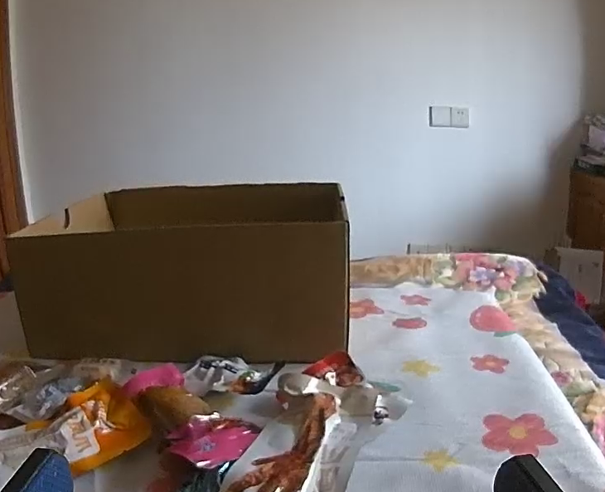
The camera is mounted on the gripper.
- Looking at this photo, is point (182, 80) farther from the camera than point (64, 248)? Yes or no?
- Yes
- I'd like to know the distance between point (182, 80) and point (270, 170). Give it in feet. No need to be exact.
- Estimated: 2 feet.
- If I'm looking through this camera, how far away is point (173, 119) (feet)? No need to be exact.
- Close to 7 feet.
